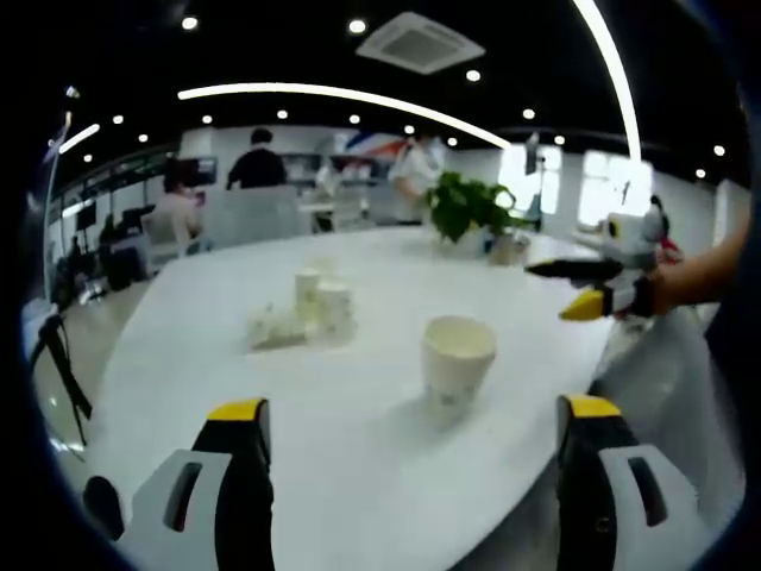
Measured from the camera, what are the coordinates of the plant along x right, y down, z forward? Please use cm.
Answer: [17.3, -27.8, 76.3]
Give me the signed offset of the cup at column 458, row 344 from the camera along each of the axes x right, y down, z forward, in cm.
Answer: [5.2, 5.2, 24.8]
